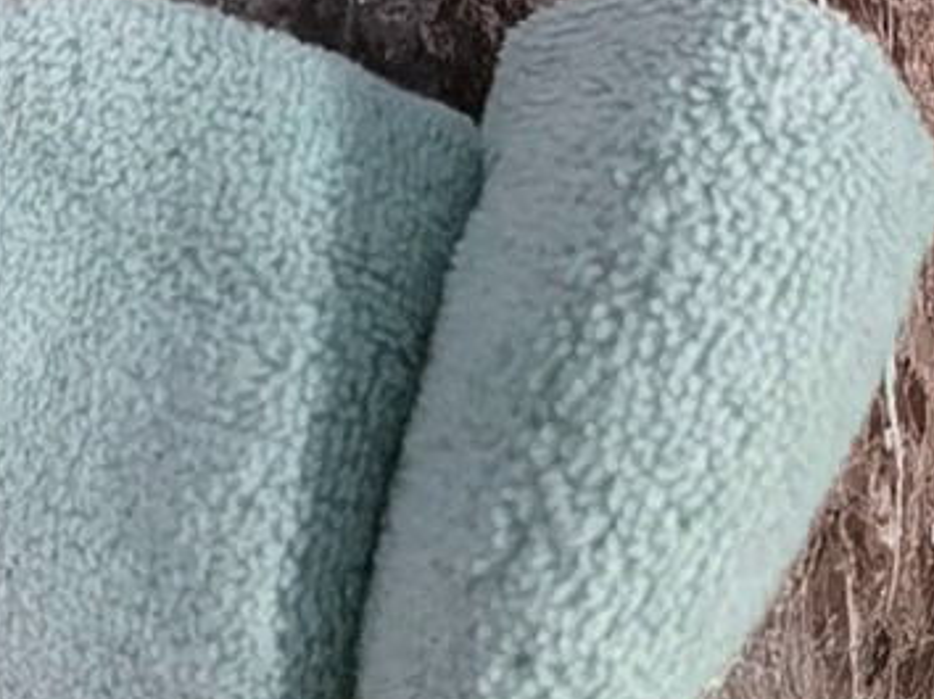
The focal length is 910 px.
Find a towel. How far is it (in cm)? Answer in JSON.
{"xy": [703, 222], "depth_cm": 6.4}
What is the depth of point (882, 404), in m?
0.179
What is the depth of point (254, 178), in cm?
7.9
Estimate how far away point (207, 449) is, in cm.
7.6
